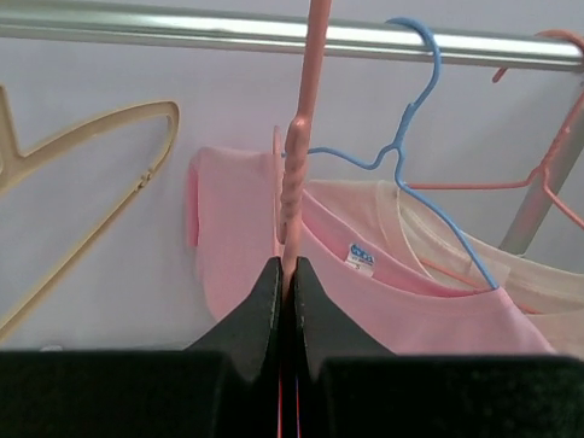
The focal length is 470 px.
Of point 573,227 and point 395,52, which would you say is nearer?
point 395,52

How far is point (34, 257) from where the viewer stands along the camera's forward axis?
602 millimetres

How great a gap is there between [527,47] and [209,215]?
41.9 cm

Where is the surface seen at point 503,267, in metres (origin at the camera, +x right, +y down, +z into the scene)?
(0.174, 0.040, 0.385)

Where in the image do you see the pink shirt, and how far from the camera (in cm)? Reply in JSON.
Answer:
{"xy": [410, 304], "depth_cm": 34.9}

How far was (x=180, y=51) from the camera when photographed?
0.464m

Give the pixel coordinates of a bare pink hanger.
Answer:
(302, 149)

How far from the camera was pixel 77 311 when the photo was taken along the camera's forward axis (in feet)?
2.219

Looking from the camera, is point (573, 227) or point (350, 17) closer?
point (350, 17)

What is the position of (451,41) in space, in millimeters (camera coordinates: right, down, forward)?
(93, -103, 271)

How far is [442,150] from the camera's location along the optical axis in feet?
2.001

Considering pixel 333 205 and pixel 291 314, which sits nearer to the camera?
pixel 291 314

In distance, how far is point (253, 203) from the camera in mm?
585

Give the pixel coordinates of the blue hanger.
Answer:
[401,136]

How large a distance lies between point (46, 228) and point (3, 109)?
34.5 cm

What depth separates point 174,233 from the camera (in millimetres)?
616

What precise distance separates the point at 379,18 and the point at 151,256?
410 millimetres

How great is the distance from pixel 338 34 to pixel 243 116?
0.913 feet

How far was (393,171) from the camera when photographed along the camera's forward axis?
607mm

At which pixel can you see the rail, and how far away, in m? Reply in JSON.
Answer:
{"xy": [206, 29], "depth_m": 0.246}

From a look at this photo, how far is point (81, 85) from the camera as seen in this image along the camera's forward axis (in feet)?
1.539
